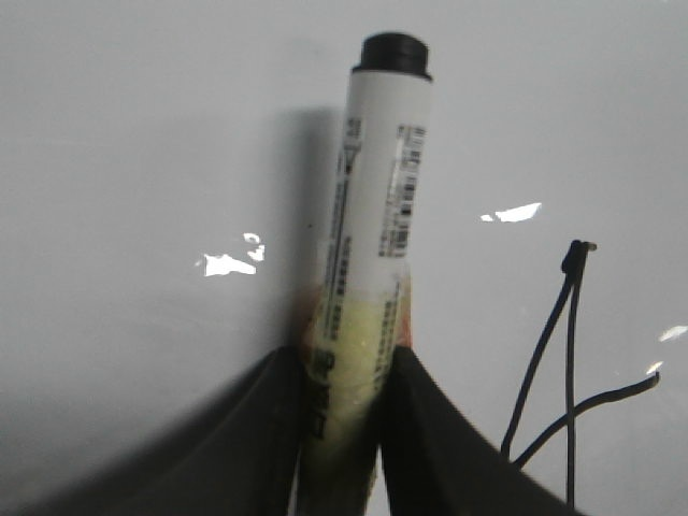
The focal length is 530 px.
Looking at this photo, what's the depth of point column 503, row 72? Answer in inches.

5.5 inches

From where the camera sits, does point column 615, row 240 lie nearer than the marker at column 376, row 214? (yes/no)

no

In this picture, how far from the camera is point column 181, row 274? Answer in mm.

117 millimetres

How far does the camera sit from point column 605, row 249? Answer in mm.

160 millimetres

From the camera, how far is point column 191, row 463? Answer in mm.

71 millimetres

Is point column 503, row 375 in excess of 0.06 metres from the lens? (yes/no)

yes

